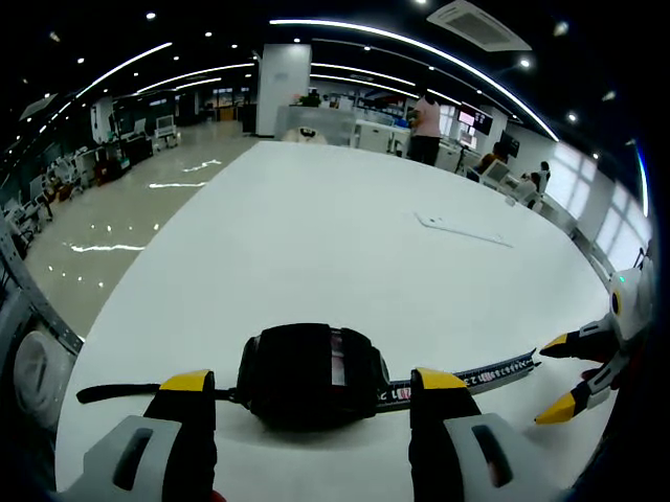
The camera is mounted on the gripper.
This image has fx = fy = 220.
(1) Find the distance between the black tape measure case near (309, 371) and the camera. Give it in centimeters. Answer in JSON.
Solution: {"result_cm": 8.7}
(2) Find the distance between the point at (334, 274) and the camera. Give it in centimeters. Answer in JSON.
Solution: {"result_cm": 26.0}
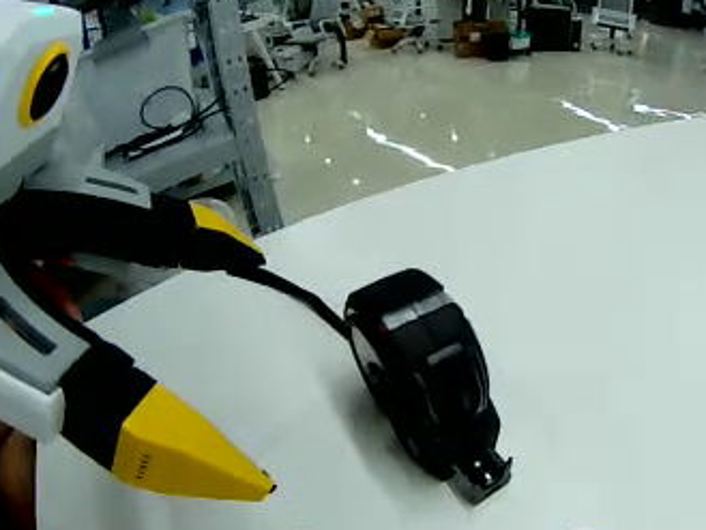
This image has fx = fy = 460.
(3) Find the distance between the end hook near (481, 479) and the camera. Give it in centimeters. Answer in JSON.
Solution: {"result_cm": 18.5}
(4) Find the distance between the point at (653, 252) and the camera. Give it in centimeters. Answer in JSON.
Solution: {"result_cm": 31.4}
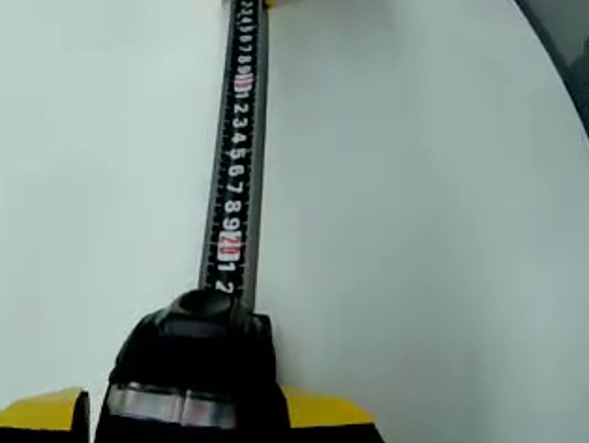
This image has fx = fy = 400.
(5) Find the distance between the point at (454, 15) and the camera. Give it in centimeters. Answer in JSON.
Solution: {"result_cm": 29.6}
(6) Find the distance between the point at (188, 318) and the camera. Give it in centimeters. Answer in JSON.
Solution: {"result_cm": 9.4}
